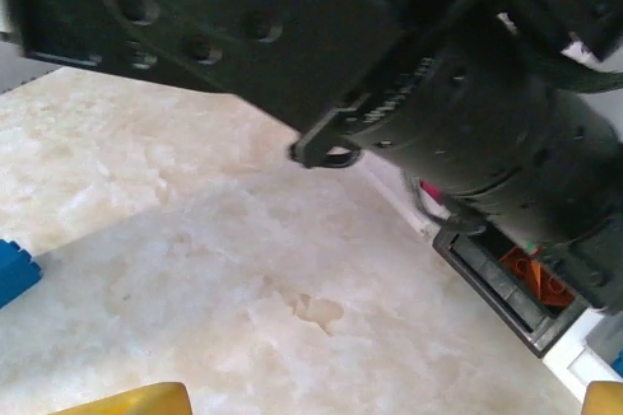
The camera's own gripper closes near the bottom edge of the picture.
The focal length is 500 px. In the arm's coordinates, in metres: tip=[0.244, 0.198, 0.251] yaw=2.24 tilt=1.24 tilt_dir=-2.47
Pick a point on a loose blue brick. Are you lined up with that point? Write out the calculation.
Loose blue brick: at (3, 270)
Going straight down, the gripper lands: below the picture
Gap right in the picture ≈ -0.294 m
Gap up in the picture ≈ 0.202 m
Picture right, in the arm's axes = (cos(yaw), sin(yaw)) = (cos(2.24), sin(2.24)) = (-0.620, 0.784)
Picture up, in the arm's axes = (-sin(yaw), cos(yaw)) = (-0.784, -0.620)
Move = gap right × picture right + gap up × picture up = -0.294 × (-0.620, 0.784) + 0.202 × (-0.784, -0.620) = (0.024, -0.356) m
Target = tip + move = (0.244, 0.198) + (0.024, -0.356) = (0.268, -0.158) m
Distance to move = √(0.024² + (-0.356)²) = 0.357 m
Lined up (within 0.02 m)? 0.357 ≥ 0.02, so no
